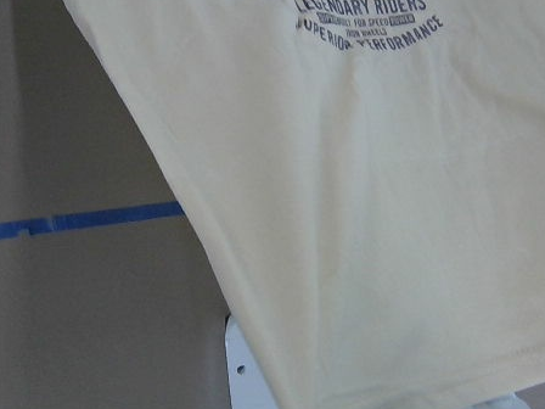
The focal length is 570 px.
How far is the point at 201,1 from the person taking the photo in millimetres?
350

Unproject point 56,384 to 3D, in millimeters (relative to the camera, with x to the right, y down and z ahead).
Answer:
(-139, 116, 367)

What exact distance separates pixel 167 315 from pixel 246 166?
0.139 metres

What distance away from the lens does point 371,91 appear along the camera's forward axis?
0.388m

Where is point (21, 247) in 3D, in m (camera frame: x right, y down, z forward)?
(-0.155, 0.027, 0.348)

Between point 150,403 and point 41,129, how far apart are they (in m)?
0.196

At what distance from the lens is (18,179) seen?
345mm

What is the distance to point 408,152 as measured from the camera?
15.28 inches

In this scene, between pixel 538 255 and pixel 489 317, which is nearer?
pixel 489 317

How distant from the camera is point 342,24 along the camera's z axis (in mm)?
393

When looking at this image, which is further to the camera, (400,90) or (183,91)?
(400,90)

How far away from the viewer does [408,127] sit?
394 millimetres

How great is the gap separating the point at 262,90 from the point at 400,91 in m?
0.114

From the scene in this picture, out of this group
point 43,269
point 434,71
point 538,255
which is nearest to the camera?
point 43,269

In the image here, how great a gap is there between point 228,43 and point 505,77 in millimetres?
221

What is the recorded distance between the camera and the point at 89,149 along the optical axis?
0.356m

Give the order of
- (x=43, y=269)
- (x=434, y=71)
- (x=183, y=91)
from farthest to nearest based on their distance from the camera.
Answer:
1. (x=434, y=71)
2. (x=43, y=269)
3. (x=183, y=91)

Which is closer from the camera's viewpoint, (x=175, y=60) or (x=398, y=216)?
(x=175, y=60)

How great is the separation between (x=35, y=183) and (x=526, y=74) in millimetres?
364

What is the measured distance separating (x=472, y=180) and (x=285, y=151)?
15.7 cm

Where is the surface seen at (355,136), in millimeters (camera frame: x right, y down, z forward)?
(53, -43, 361)

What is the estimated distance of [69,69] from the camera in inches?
13.50

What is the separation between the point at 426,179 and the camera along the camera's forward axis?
15.28 inches
